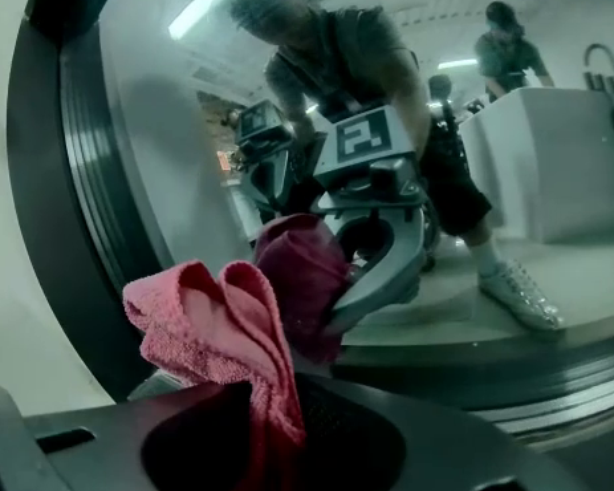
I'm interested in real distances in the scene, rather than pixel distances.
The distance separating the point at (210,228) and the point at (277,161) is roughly 23.9 centimeters.
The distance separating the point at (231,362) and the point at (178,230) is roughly 35.8 centimeters.
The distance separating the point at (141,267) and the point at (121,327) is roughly 10.0 centimeters.
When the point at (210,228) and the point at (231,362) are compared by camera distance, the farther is the point at (210,228).
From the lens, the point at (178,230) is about 34.5 centimeters away.
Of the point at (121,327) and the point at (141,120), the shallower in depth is the point at (121,327).
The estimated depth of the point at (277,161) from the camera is 30.1 centimeters.
